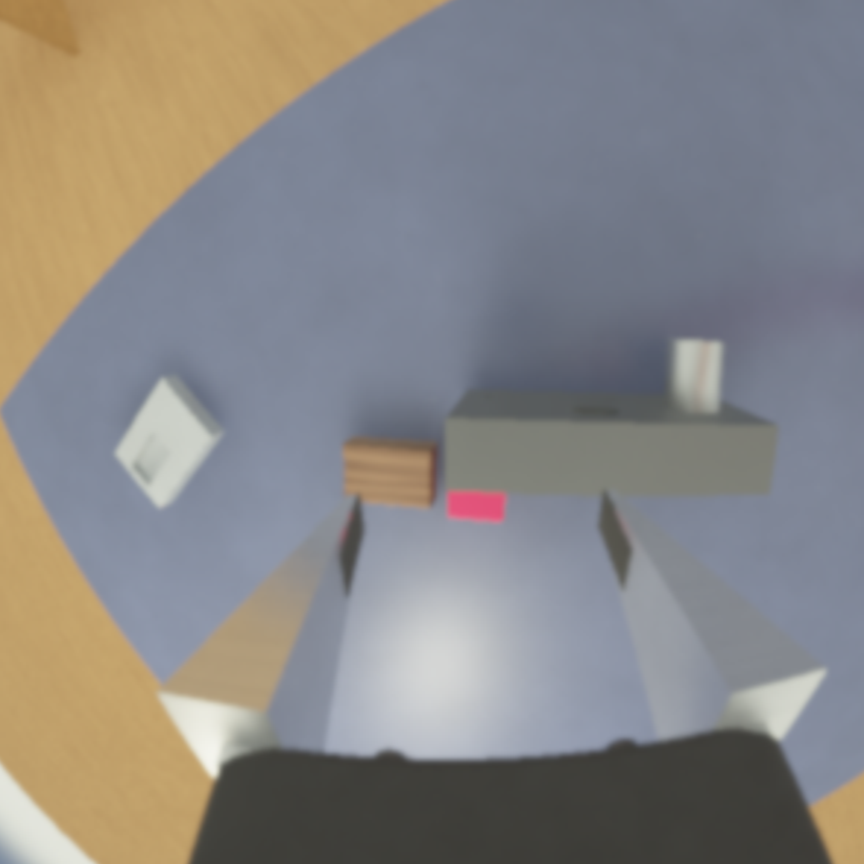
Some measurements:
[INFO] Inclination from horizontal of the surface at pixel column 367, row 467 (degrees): 0
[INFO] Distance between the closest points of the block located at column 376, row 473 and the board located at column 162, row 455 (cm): 9
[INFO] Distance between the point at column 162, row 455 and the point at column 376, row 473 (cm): 16
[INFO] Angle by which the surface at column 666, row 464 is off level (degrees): 0
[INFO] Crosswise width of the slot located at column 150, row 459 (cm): 2
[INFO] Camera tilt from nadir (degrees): 16
